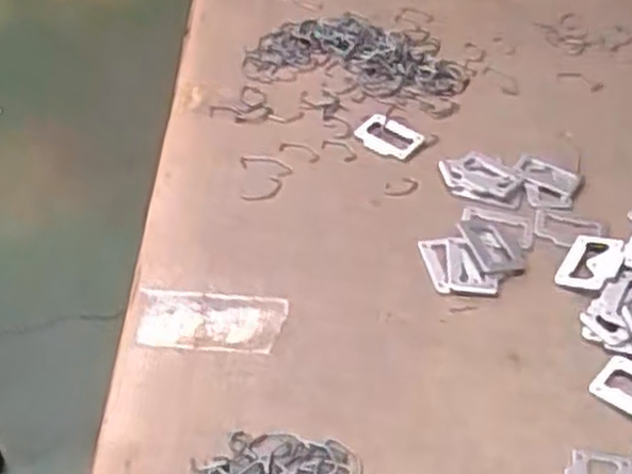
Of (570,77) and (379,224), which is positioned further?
(570,77)

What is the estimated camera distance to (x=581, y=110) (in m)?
0.72

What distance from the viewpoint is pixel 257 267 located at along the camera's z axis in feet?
1.80

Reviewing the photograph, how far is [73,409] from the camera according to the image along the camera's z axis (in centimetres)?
149.3

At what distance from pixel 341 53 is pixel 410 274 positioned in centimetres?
29.2

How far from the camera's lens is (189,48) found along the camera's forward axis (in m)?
0.75

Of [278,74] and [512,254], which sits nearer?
[512,254]

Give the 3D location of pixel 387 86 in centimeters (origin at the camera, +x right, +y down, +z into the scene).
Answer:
(6.3, -13.2, 73.3)

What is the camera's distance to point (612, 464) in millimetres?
448

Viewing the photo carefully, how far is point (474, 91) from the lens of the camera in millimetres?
739

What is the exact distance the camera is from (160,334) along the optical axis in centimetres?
50.3

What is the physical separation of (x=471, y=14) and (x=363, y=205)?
1.112ft

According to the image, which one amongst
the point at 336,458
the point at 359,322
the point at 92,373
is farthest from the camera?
the point at 92,373

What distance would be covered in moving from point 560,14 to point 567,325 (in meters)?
0.46

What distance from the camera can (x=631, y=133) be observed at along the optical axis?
701 mm

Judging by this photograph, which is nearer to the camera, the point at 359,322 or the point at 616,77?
the point at 359,322

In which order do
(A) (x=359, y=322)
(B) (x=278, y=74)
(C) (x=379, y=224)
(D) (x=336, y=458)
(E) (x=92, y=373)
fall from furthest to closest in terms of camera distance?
1. (E) (x=92, y=373)
2. (B) (x=278, y=74)
3. (C) (x=379, y=224)
4. (A) (x=359, y=322)
5. (D) (x=336, y=458)

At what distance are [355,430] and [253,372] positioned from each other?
73 millimetres

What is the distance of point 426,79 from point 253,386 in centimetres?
36.0

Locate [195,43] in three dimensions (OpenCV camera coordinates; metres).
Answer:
(-0.107, -0.174, 0.761)

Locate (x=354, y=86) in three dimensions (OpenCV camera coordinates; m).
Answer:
(0.034, -0.131, 0.727)

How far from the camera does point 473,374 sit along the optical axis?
494 millimetres

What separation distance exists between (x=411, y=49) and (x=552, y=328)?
0.35 metres
